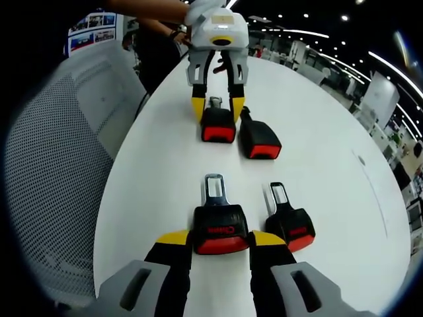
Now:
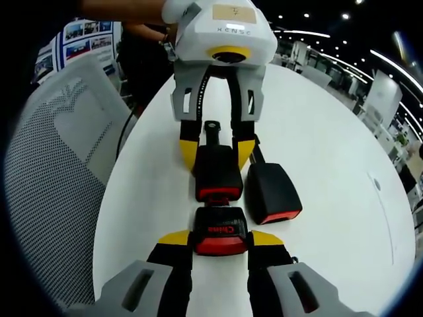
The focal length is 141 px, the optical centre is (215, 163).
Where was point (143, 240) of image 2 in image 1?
[156, 168]
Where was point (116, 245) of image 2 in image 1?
[131, 175]
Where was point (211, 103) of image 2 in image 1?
[214, 86]
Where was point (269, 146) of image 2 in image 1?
[259, 116]
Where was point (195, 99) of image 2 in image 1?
[202, 71]
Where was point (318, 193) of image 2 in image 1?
[300, 150]
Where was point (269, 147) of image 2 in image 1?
[258, 116]
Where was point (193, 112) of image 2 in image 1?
[201, 79]
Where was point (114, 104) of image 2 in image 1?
[134, 79]
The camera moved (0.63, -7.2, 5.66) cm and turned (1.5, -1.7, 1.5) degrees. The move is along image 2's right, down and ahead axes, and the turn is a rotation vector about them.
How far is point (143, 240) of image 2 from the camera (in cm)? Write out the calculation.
In image 1: (156, 168)
Lens distortion: too large to triangulate
Depth ≈ 12.5 cm
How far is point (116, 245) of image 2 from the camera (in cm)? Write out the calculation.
In image 1: (131, 175)
Lens distortion: too large to triangulate
Depth ≈ 11.3 cm
